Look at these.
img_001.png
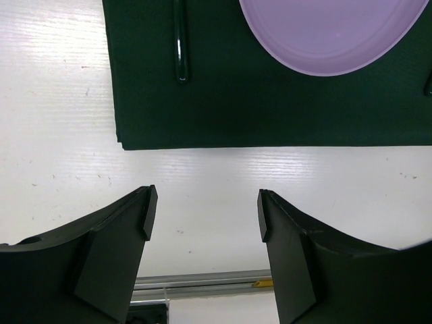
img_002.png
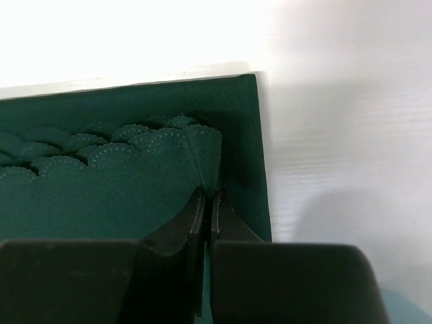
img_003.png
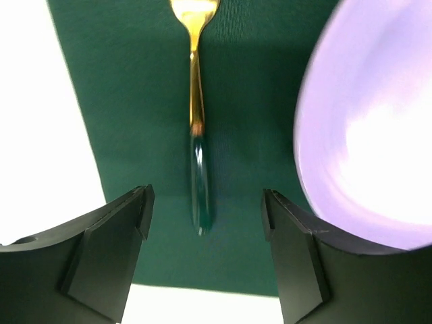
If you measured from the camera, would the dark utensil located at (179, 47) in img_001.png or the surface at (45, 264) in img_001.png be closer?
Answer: the surface at (45, 264) in img_001.png
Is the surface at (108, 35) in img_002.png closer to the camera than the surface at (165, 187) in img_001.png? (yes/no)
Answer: yes
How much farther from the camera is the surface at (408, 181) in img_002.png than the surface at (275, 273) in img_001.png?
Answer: 4.6 cm
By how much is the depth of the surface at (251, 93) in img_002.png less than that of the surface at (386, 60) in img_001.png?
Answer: 15.0 cm
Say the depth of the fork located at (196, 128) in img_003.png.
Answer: 14.9 cm
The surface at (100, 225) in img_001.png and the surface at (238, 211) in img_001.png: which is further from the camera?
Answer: the surface at (238, 211) in img_001.png
